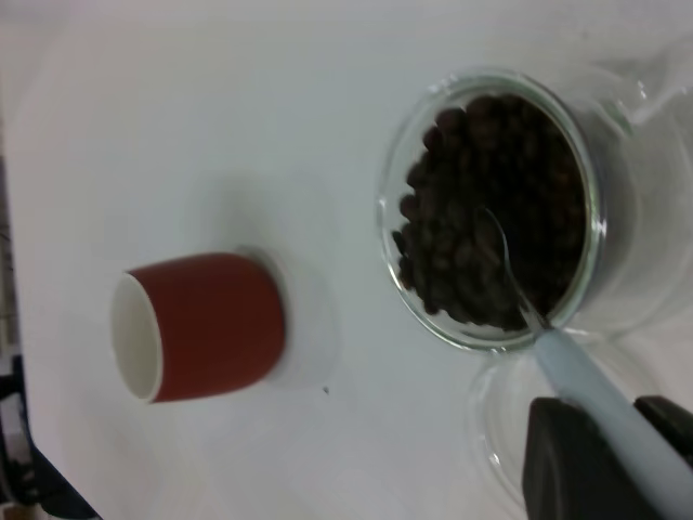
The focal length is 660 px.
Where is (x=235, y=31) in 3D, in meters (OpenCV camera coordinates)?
(-0.069, -0.153, 0.432)

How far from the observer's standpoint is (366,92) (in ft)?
1.140

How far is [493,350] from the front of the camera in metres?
0.219

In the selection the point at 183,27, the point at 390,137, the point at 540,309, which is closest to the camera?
the point at 540,309

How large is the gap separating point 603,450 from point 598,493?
0.043 ft

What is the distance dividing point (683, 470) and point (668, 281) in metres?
0.148

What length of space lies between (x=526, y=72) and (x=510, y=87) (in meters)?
0.068

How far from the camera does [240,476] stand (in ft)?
1.639

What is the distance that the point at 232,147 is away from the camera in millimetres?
452

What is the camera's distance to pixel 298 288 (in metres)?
0.415

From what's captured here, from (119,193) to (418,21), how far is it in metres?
0.380

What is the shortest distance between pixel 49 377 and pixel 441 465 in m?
0.658

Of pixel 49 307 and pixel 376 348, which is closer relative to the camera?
pixel 376 348

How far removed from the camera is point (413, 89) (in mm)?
323

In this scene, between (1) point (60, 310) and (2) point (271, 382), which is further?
(1) point (60, 310)

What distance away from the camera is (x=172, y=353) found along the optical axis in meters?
0.375

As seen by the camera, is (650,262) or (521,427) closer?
(650,262)

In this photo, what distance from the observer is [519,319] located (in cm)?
21.1

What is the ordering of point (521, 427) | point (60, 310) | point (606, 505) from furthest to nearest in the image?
point (60, 310) > point (521, 427) > point (606, 505)

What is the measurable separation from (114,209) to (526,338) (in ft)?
1.640

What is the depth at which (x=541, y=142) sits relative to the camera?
0.214 metres

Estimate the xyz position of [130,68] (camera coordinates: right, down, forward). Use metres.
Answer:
(-0.176, -0.166, 0.558)

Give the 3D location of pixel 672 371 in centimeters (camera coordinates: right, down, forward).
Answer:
(12.2, 3.9, 24.4)
